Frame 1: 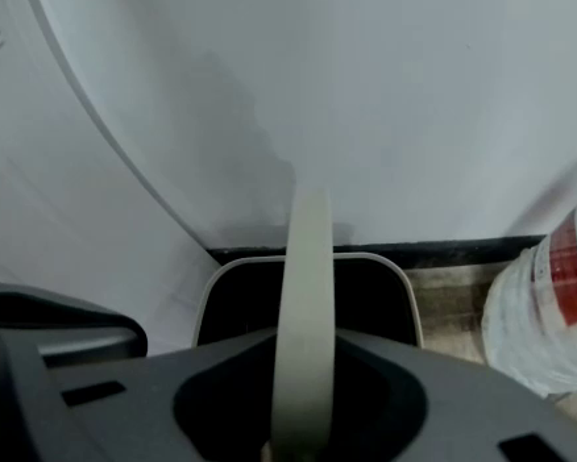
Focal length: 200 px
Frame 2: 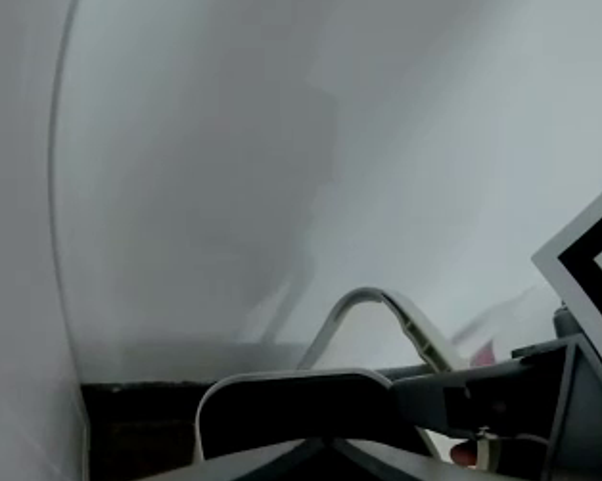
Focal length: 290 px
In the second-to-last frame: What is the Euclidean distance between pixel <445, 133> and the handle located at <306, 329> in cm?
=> ~22.5 cm
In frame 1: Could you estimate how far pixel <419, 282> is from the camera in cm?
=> ~36.3 cm
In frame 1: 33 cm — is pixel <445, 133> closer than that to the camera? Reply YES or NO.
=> YES
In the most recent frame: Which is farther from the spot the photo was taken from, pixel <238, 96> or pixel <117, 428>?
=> pixel <117, 428>
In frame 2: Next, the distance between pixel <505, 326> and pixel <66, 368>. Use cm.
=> ~64.7 cm
